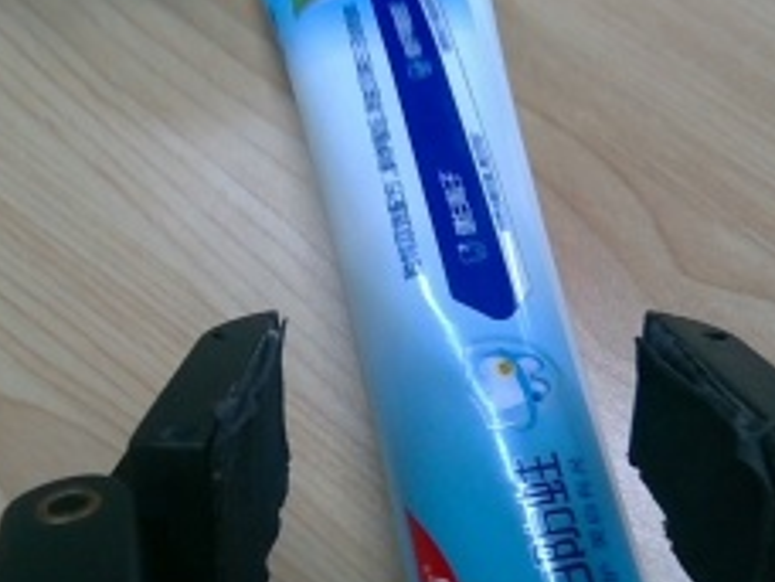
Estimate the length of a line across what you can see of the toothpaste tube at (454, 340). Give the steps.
Actual size ≈ 3.8 cm
Edges: (363, 363), (564, 314)
Size in pixels = √((564 − 363)² + (363 − 314)²) = 207 px
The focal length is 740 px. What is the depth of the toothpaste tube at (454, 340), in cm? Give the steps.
Distance = focal length × actual size ÷ size in pixels = 740 × 3.8 ÷ 207 = 13.6 cm
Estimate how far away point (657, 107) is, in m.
0.175
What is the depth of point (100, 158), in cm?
18.3
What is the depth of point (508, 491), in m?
0.122
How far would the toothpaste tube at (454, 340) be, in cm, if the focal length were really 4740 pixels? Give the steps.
Distance = focal length × actual size ÷ size in pixels = 4740 × 3.8 ÷ 207 = 87.0 cm
